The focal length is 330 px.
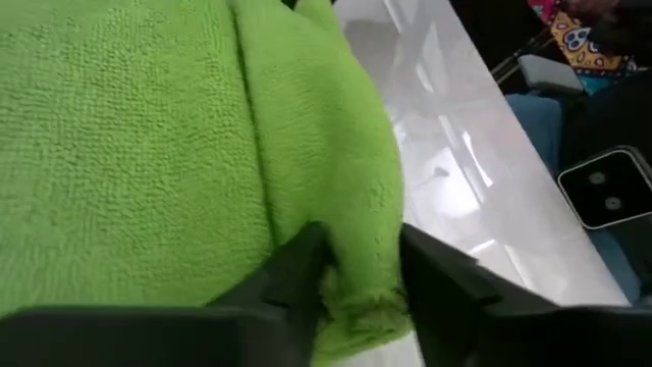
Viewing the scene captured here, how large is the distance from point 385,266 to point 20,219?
3.57 inches

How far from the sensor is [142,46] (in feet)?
0.356

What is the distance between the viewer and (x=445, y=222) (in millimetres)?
157

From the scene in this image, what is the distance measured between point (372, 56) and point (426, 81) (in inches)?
1.68

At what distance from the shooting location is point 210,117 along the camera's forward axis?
0.352ft

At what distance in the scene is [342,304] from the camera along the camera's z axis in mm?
87

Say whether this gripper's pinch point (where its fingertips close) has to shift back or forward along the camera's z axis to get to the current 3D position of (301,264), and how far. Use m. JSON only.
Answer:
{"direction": "back", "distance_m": 0.034}

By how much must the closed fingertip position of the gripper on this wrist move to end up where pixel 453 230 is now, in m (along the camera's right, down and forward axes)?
(0.050, 0.002, 0.048)

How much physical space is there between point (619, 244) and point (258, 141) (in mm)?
243

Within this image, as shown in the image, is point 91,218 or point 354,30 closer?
point 91,218

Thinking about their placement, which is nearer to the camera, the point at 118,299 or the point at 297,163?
the point at 118,299

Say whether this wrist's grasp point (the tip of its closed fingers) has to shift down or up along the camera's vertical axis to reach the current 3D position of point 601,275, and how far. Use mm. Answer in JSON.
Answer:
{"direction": "down", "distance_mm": 39}

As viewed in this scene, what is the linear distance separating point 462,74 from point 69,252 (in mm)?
246

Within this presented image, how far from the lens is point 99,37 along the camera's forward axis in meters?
0.104

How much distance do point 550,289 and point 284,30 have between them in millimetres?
187

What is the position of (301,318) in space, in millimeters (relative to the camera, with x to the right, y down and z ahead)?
(-6, 28, 69)

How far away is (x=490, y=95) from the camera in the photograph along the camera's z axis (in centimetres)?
24.9

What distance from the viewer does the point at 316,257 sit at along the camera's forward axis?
0.278ft

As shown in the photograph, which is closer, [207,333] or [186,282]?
[207,333]

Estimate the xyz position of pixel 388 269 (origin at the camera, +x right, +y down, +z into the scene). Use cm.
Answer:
(1.6, 2.2, 8.6)

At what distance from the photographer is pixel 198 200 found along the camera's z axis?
0.097 metres

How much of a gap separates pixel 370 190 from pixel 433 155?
96 mm

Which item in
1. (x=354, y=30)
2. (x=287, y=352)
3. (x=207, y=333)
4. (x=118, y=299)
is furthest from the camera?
(x=354, y=30)

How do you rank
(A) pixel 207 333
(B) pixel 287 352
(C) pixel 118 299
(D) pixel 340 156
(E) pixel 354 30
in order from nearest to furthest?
(A) pixel 207 333 → (B) pixel 287 352 → (C) pixel 118 299 → (D) pixel 340 156 → (E) pixel 354 30

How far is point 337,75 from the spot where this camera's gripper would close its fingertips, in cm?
5.7

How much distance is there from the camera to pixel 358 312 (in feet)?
0.283

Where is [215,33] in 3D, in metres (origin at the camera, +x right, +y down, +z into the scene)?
(-0.042, -0.057, 0.121)
